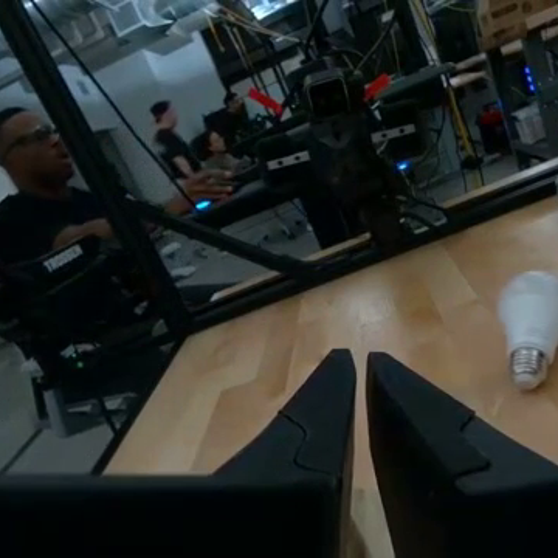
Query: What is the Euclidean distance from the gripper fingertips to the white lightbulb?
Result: 33.4 centimetres
